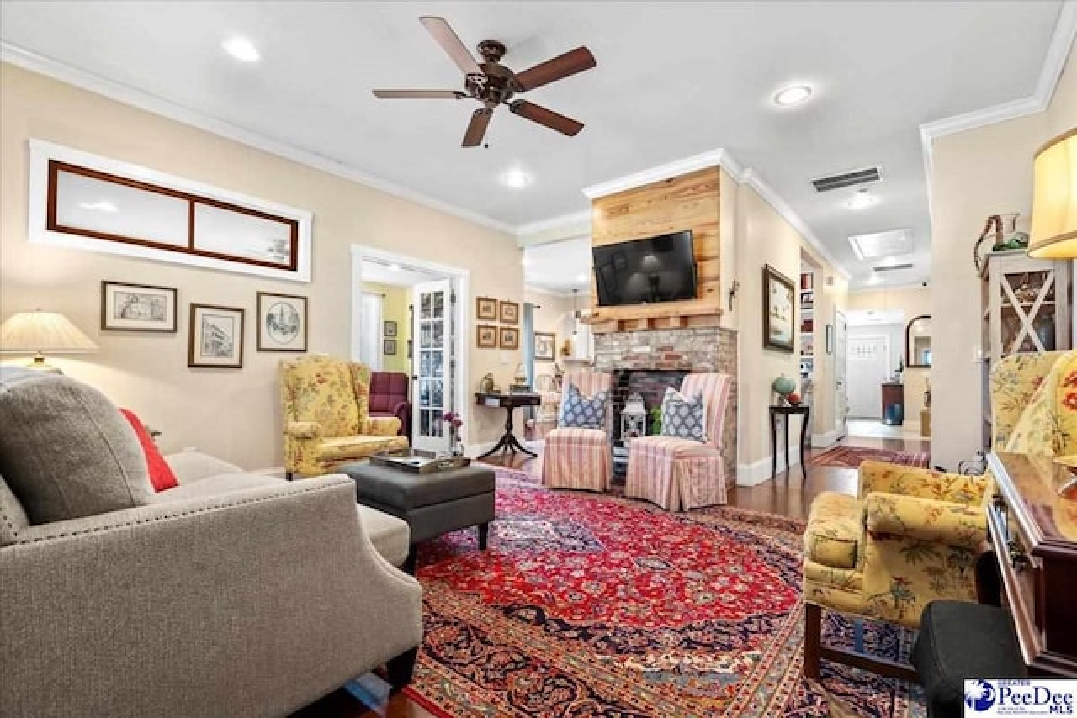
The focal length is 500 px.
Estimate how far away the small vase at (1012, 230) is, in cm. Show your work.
Endpoints: (1010, 213), (1010, 250)
Real span: about 22.0 cm
Span in the image = 250 - 213 = 37 px
Depth = focal length * real span / span in the image = 500 * 22.0 / 37 = 297.3 cm
